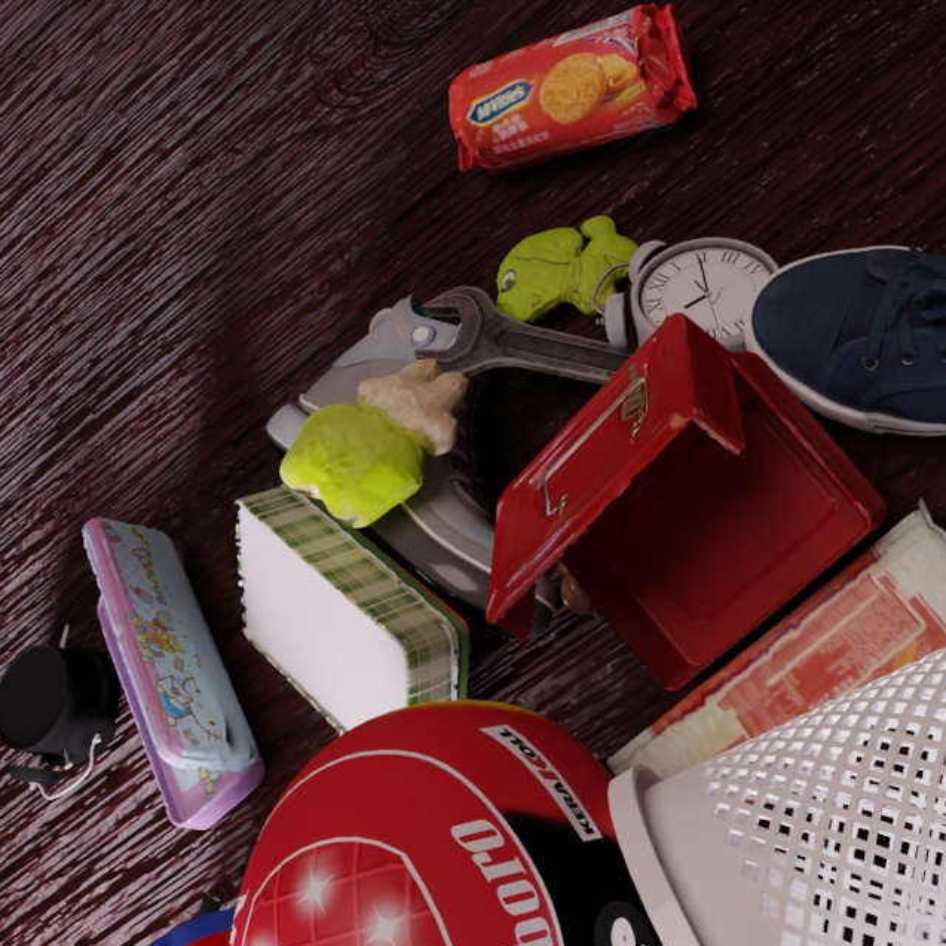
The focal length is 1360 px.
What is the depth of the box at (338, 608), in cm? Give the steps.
Edges: (239, 499), (456, 700)
Actual size parallel to the image plane ≈ 18.3 cm
Apparent size = sqrt((456 - 239)^2 + (700 - 499)^2) = 296 px
Distance = focal length * actual size / apparent size = 1360 * 18.3 / 296 = 84.1 cm
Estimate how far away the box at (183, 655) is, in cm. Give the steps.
Edges: (99, 518), (215, 826)
Actual size parallel to the image plane ≈ 22.5 cm
Apparent size = sqrt((215 - 99)^2 + (826 - 518)^2) = 329 px
Distance = focal length * actual size / apparent size = 1360 * 22.5 / 329 = 93.0 cm
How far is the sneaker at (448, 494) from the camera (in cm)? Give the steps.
Edges: (274, 413), (483, 609)
Actual size parallel to the image plane ≈ 18.2 cm
Apparent size = sqrt((483 - 274)^2 + (609 - 413)^2) = 287 px
Distance = focal length * actual size / apparent size = 1360 * 18.2 / 287 = 86.2 cm
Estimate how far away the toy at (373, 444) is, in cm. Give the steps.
Edges: (456, 372), (338, 521)
Actual size parallel to the image plane ≈ 11.3 cm
Apparent size = sqrt((456 - 338)^2 + (521 - 372)^2) = 190 px
Distance = focal length * actual size / apparent size = 1360 * 11.3 / 190 = 80.9 cm
